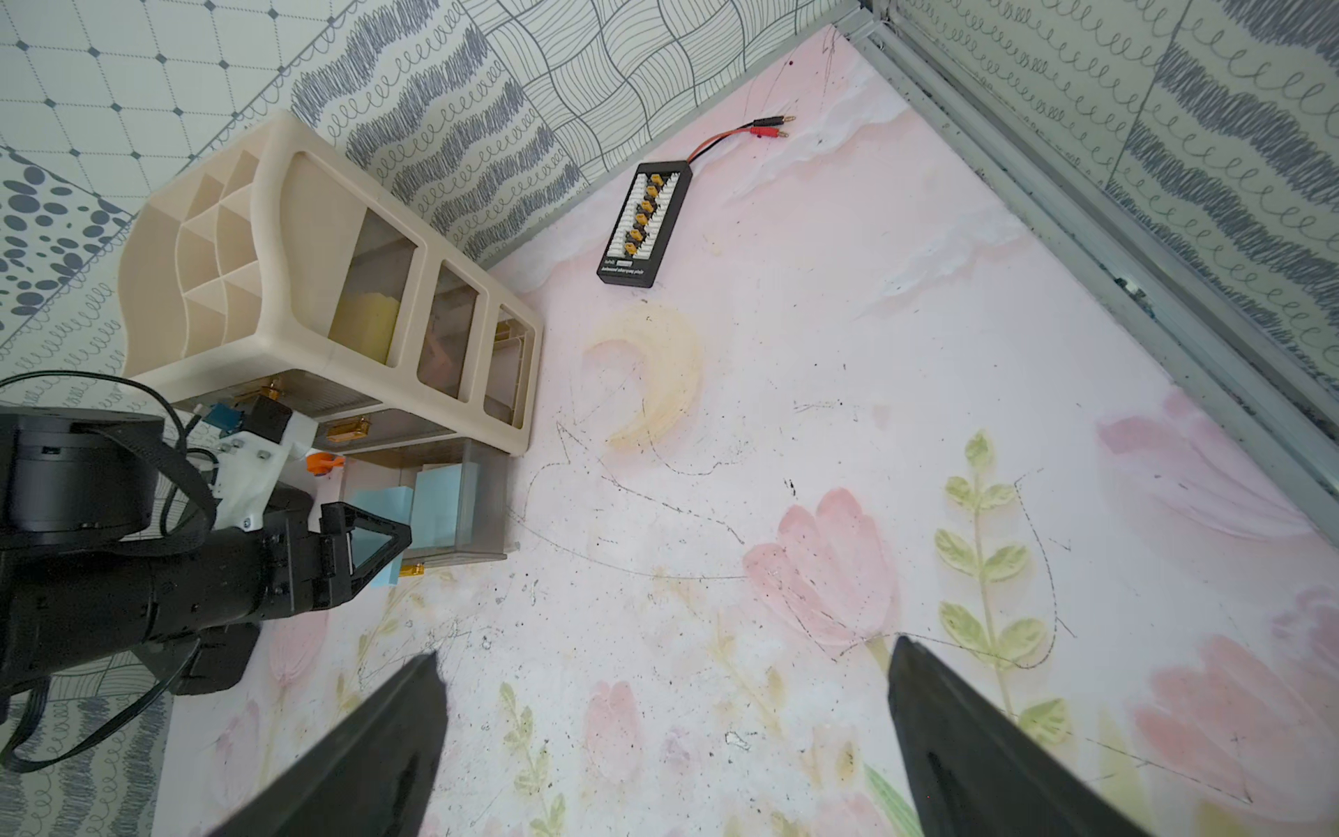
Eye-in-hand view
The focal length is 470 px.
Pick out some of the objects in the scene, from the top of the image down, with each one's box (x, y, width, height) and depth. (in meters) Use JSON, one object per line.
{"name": "beige plastic storage organizer", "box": [119, 112, 423, 344], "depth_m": 0.294}
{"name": "black parallel charging board", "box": [597, 160, 95, 128], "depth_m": 0.512}
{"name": "yellow sponge", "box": [328, 292, 72, 71], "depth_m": 0.357}

